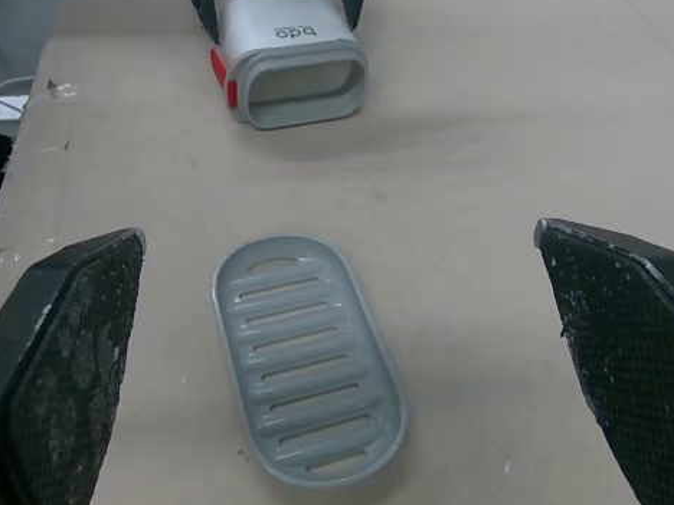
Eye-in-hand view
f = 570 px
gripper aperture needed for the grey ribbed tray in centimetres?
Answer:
About 6 centimetres.
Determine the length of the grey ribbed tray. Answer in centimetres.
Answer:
About 10 centimetres.
